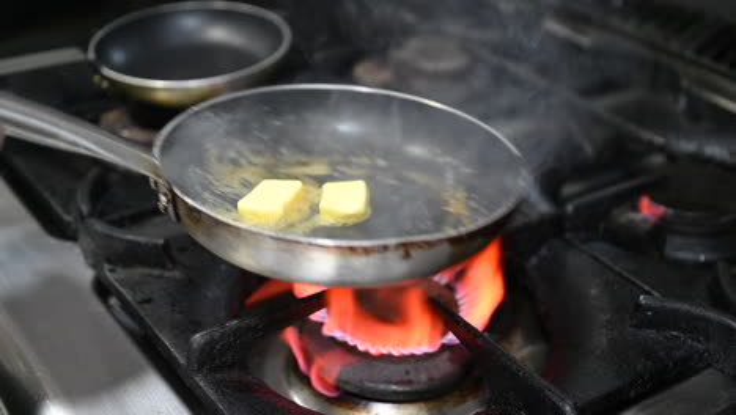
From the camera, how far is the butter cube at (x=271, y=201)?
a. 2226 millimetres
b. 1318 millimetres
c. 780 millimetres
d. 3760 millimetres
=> c
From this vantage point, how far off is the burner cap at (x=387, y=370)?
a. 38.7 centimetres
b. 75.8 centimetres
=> b
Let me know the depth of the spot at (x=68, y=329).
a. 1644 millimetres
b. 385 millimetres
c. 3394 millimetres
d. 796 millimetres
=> d
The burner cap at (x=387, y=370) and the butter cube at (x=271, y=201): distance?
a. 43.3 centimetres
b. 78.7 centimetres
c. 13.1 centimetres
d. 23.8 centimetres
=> c
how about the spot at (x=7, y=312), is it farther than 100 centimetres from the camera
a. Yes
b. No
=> b
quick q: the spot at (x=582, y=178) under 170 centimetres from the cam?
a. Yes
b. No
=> a
